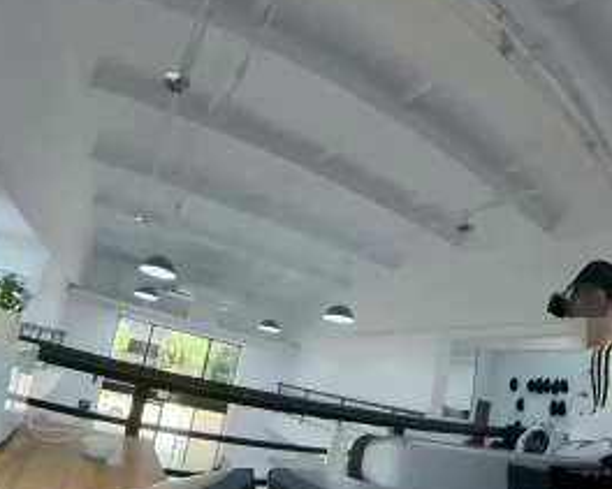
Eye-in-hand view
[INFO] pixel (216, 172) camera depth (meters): 4.54
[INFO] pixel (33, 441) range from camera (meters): 0.64
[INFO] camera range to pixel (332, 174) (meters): 4.37
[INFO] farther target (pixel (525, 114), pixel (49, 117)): pixel (525, 114)
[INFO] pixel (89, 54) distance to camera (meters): 2.89
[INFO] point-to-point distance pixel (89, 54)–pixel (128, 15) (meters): 0.72
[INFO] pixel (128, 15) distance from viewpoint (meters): 2.52
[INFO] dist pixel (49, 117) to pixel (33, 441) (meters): 3.10
